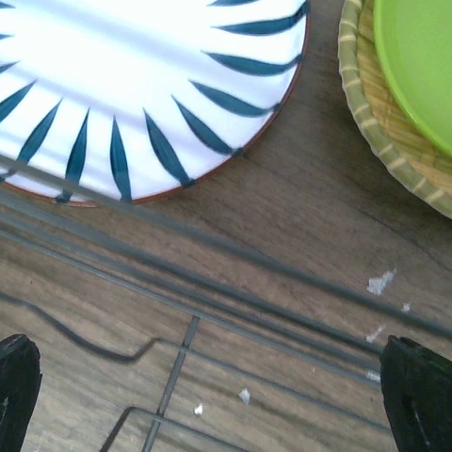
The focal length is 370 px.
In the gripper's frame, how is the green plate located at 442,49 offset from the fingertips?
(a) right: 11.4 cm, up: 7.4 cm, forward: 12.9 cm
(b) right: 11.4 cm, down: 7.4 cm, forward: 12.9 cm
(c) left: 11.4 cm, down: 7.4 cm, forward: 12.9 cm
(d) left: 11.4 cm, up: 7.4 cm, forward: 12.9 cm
a

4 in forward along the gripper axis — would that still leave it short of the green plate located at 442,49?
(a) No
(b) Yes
b

